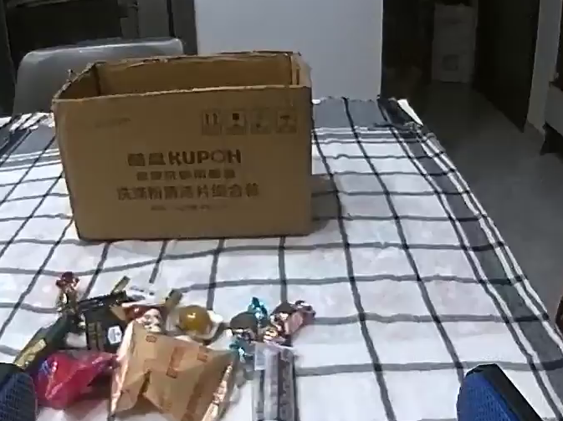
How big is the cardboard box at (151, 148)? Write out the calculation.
True size ≈ 22.9 cm
Endpoints: (60, 152), (310, 142)
Size in pixels = √((310 - 60)² + (152 - 142)²) = 250 px
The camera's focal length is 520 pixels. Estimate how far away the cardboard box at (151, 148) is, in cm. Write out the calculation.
Distance from the camera = focal length · true size / size in pixels = 520 · 22.9 / 250 = 47.6 cm
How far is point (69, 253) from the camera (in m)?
0.495
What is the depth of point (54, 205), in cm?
58.8
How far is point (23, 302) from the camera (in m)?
0.427
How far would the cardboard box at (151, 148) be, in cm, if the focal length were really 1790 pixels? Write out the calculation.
Distance from the camera = focal length · true size / size in pixels = 1790 · 22.9 / 250 = 164.0 cm
